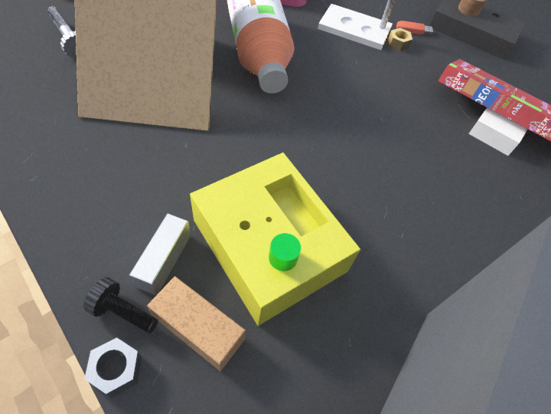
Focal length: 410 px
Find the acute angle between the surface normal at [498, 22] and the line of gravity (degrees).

0°

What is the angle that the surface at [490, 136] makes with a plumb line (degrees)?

0°

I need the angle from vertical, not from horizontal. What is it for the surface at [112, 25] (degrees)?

40°

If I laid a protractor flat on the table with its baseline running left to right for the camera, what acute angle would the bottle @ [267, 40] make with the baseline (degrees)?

80°

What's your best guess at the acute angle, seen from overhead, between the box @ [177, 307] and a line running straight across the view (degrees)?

36°

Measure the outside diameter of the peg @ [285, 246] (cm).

2.2 centimeters

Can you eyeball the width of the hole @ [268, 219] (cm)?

0.5 centimeters

